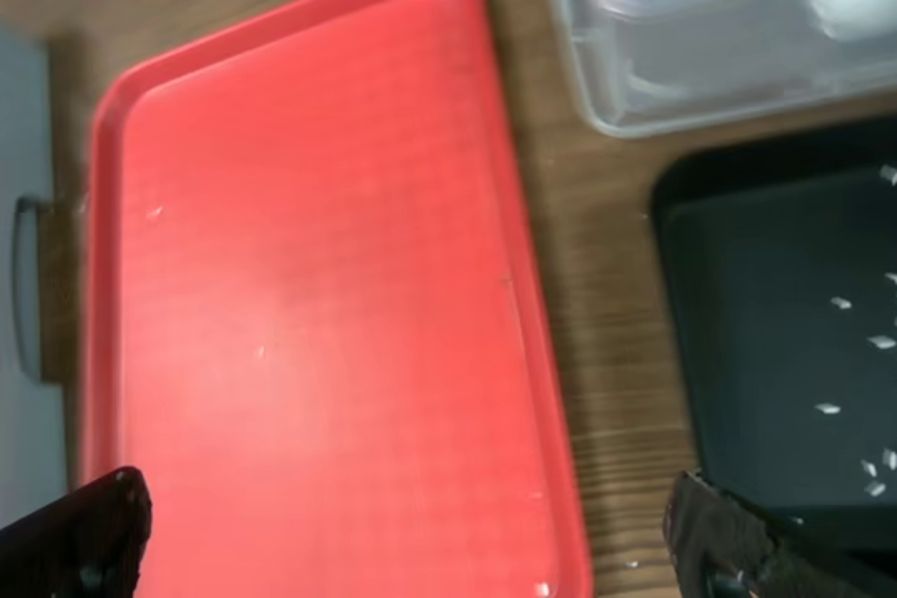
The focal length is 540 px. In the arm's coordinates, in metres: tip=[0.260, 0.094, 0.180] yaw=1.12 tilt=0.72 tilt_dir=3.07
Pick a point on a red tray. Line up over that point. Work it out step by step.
Red tray: pixel (321, 391)
Spot straight below the gripper: (523, 449)
Offset right in the picture ≈ -0.117 m
Offset up in the picture ≈ 0.030 m
Picture right, in the arm's axes = (cos(yaw), sin(yaw)) = (cos(1.12), sin(1.12)) = (0.436, 0.900)
Picture up, in the arm's axes = (-sin(yaw), cos(yaw)) = (-0.900, 0.436)
Move = offset right × picture right + offset up × picture up = -0.117 × (0.436, 0.900) + 0.030 × (-0.900, 0.436) = (-0.078, -0.092) m
Goal = tip + move = (0.260, 0.094) + (-0.078, -0.092) = (0.182, 0.002) m
Length of the move = √((-0.078)² + (-0.092)²) = 0.121 m
Lined up before the move (within 0.02 m)? 0.121 ≥ 0.02, so no
